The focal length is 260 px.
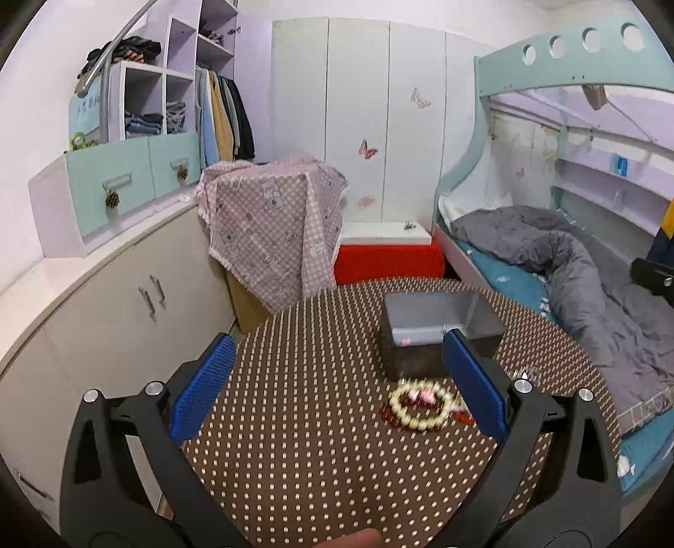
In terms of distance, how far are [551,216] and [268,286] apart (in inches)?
68.68

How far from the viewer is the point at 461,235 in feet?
4.521

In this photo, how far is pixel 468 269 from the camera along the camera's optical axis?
1.229 meters

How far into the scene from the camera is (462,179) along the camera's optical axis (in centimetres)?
160.2

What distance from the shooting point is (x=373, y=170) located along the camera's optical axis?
64.06 inches

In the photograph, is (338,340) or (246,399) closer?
(246,399)

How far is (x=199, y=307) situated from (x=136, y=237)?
443 millimetres

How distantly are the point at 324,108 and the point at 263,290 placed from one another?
1.160 m

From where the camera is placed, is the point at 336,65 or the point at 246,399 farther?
the point at 336,65

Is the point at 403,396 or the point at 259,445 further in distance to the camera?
the point at 403,396

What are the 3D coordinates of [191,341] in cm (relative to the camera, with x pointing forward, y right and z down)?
(85.5, -56.9, 31.2)

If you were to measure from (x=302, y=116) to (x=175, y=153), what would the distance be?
898mm

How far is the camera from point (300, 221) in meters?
1.008

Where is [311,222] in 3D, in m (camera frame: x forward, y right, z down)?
(0.984, -0.101, -0.145)

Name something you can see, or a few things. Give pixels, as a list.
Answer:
- dark red beaded strand [390, 415]
- bead bracelet [419, 407]
- box [438, 333]

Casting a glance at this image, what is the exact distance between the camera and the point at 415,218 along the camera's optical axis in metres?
1.768

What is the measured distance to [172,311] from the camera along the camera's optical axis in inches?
29.45

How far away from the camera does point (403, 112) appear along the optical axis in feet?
4.744
